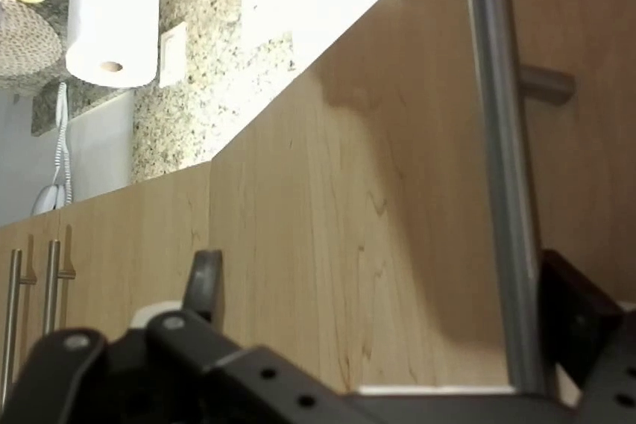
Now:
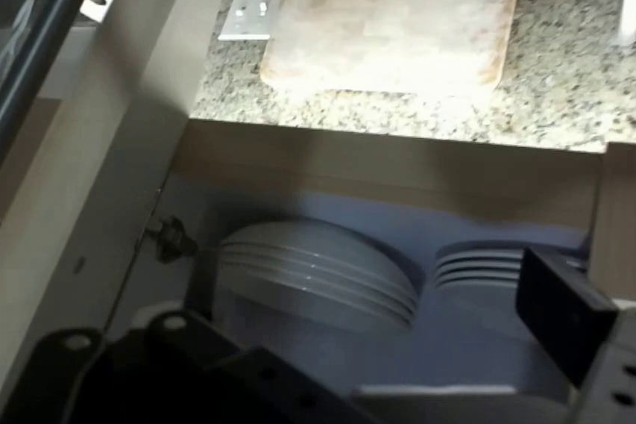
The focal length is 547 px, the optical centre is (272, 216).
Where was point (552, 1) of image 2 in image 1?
out of view
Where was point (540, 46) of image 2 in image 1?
out of view
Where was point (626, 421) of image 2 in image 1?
on the gripper
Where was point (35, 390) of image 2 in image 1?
on the gripper
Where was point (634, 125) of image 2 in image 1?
out of view
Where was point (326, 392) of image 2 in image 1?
on the gripper
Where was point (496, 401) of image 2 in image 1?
on the gripper
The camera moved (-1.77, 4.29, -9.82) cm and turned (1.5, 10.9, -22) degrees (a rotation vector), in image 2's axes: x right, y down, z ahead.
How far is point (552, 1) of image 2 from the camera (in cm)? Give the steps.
Match in image 1: out of view, so can't triangulate
Depth: about 80.2 cm
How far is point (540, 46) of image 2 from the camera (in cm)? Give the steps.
Match in image 1: out of view, so can't triangulate
Depth: about 78.4 cm
